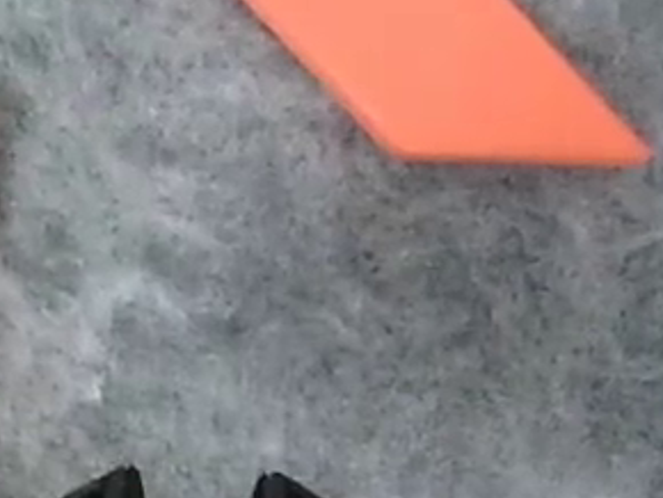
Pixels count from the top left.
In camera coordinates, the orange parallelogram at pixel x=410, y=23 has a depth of 5.8 inches.
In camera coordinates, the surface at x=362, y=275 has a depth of 6.1 inches.
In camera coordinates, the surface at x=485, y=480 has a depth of 6.2 inches.
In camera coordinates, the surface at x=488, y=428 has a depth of 6.2 inches.
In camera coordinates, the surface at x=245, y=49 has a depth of 6.1 inches.
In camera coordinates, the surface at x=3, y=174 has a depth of 6.0 inches.
